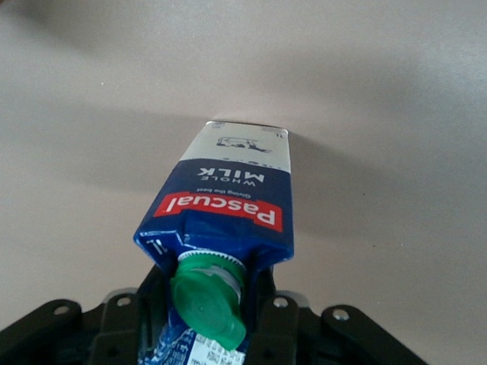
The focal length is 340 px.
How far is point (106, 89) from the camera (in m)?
0.312
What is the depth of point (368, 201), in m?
0.321
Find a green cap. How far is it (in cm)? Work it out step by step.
Location: (207, 284)
Opposite edges: (206, 253), (209, 338)
Apparent size = sqrt((209 - 206)^2 + (338 - 253)^2) = 85 px
Actual size ≈ 3.2 cm
Distance = focal length * actual size / apparent size = 340 * 3.2 / 85 = 12.8 cm
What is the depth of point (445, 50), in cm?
27.2
